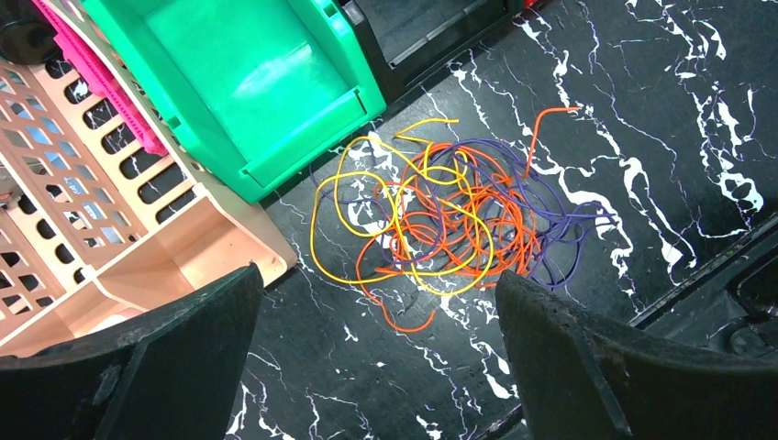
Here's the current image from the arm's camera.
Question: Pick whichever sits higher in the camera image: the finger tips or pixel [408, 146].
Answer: Pixel [408, 146]

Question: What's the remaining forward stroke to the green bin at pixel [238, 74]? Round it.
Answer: About 20 cm

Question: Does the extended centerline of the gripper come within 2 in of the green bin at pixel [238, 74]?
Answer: No

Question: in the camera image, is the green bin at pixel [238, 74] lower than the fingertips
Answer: No

